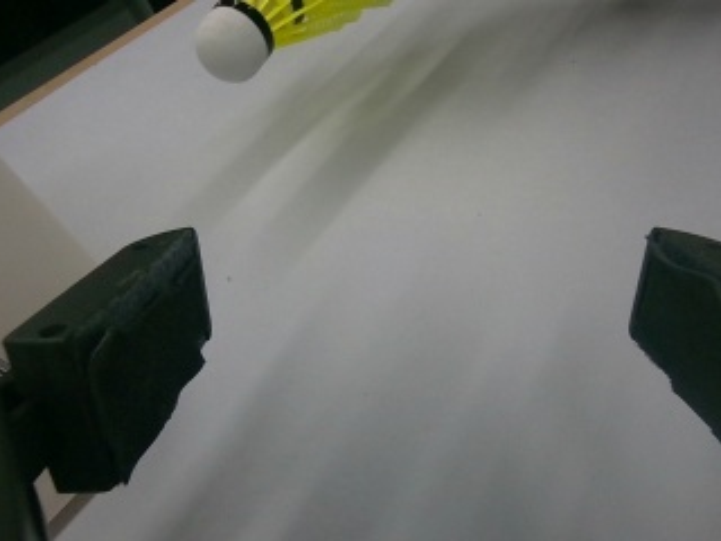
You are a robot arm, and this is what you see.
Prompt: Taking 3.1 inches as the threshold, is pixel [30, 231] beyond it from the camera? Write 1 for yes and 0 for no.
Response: 1

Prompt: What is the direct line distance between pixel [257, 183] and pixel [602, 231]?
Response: 6.2 inches

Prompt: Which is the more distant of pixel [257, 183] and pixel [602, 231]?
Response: Pixel [257, 183]

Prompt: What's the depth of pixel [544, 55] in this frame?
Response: 10.0 inches

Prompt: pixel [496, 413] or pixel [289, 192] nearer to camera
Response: Pixel [496, 413]

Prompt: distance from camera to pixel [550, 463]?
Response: 4.9 inches

